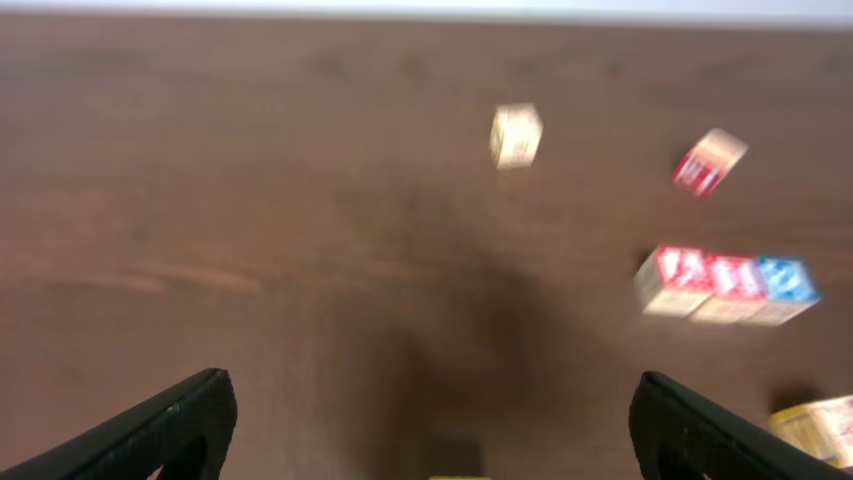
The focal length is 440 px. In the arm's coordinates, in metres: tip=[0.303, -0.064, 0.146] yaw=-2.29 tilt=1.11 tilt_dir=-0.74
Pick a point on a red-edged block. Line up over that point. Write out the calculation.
Red-edged block: pixel (739, 299)
Spot straight below the gripper: below the picture
Gap right in the picture ≈ 0.190 m
Gap up in the picture ≈ 0.097 m
Picture right, in the arm's axes = (cos(yaw), sin(yaw)) = (cos(-2.29), sin(-2.29)) = (-0.659, -0.752)
Picture up, in the arm's axes = (-sin(yaw), cos(yaw)) = (0.752, -0.659)
Move = gap right × picture right + gap up × picture up = 0.190 × (-0.659, -0.752) + 0.097 × (0.752, -0.659) = (-0.052, -0.207) m
Goal = tip + move = (0.303, -0.064) + (-0.052, -0.207) = (0.251, -0.271) m
Length of the move = √((-0.052)² + (-0.207)²) = 0.213 m
Lined up to begin with (within 0.02 m)? 0.213 ≥ 0.02, so no
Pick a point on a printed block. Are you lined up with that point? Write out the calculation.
Printed block: pixel (792, 292)
Spot straight below the gripper: below the picture
Gap right in the picture ≈ 0.221 m
Gap up in the picture ≈ 0.101 m
Picture right, in the arm's axes = (cos(yaw), sin(yaw)) = (cos(-2.29), sin(-2.29)) = (-0.659, -0.752)
Picture up, in the arm's axes = (-sin(yaw), cos(yaw)) = (0.752, -0.659)
Move = gap right × picture right + gap up × picture up = 0.221 × (-0.659, -0.752) + 0.101 × (0.752, -0.659) = (-0.070, -0.233) m
Goal = tip + move = (0.303, -0.064) + (-0.070, -0.233) = (0.233, -0.297) m
Length of the move = √((-0.070)² + (-0.233)²) = 0.243 m
Lined up (within 0.02 m)? 0.243 ≥ 0.02, so no
